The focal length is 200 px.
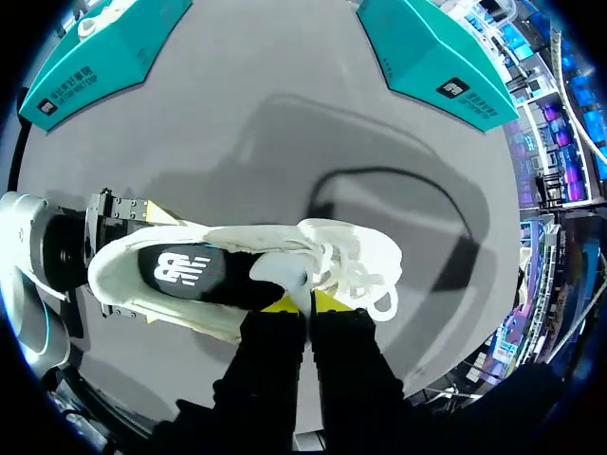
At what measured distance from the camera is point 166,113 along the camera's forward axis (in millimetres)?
193

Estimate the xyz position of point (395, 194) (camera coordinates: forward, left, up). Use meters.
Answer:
(0.260, -0.121, 0.033)

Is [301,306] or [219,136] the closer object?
[301,306]

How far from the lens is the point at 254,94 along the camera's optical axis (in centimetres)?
22.3

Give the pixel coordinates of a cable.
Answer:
(379, 169)

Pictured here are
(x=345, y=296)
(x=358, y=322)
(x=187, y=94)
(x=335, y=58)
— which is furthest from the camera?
(x=335, y=58)

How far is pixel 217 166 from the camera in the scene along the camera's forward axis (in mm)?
209

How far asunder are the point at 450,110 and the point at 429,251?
30.6 centimetres

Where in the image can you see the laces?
(356, 269)

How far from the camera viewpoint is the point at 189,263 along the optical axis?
0.160m

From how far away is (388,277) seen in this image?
0.574ft

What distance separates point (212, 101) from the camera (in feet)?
0.688

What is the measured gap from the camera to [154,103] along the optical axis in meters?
0.188

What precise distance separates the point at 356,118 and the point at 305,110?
2.87 inches

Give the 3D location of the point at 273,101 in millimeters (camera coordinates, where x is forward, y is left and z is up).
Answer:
(229, 44, 152)

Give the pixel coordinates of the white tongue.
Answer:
(284, 275)

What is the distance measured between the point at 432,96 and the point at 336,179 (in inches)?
10.60

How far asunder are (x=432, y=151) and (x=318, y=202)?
0.761ft

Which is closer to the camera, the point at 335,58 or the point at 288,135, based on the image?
the point at 288,135

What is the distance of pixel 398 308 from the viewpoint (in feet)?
0.829
